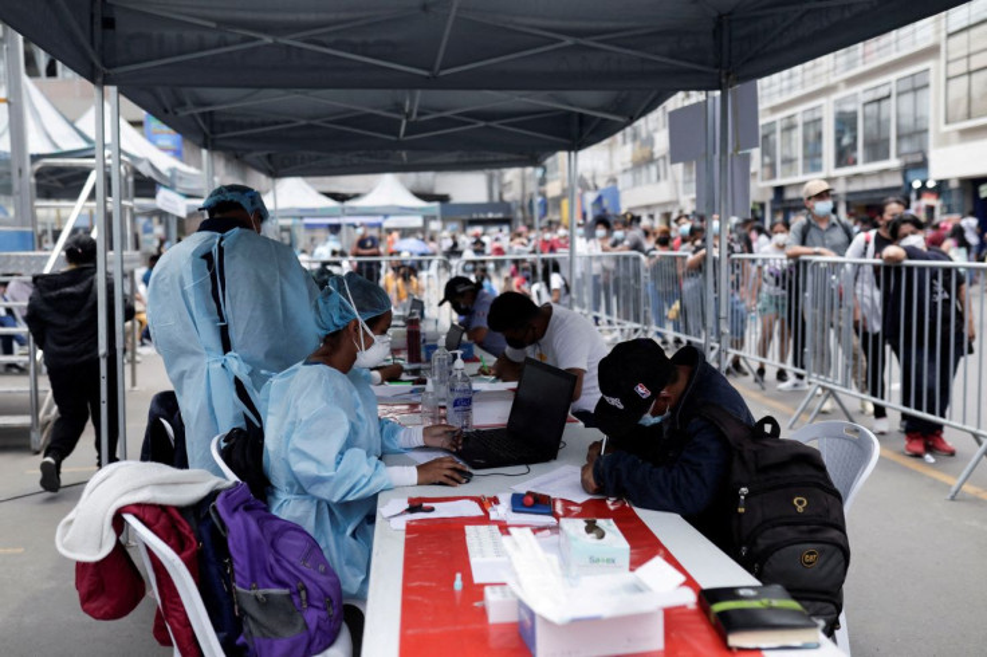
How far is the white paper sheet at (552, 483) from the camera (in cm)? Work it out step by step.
Edges: (517, 484), (594, 496)
Real size ≈ 23.4 cm
Size in pixels = √((594 - 517)² + (496 - 484)²) = 78 px
Focal length ≈ 900 px
Distance from the camera = focal length × real size / size in pixels = 900 × 23.4 / 78 = 270.0 cm
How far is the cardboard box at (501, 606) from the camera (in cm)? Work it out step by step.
Edges: (501, 585), (501, 623)
Real size ≈ 7.3 cm
Size in pixels = 623 - 585 = 38 px
Distance from the camera = focal length × real size / size in pixels = 900 × 7.3 / 38 = 172.9 cm
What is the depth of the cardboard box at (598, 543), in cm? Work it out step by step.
Edges: (558, 547), (630, 547)
Real size ≈ 14.1 cm
Size in pixels = 630 - 558 = 72 px
Distance from the camera = focal length × real size / size in pixels = 900 × 14.1 / 72 = 176.2 cm
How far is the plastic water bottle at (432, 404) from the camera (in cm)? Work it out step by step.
Edges: (428, 377), (432, 425)
Real size ≈ 20.3 cm
Size in pixels = √((432 - 428)² + (425 - 377)²) = 48 px
Distance from the camera = focal length × real size / size in pixels = 900 × 20.3 / 48 = 380.6 cm
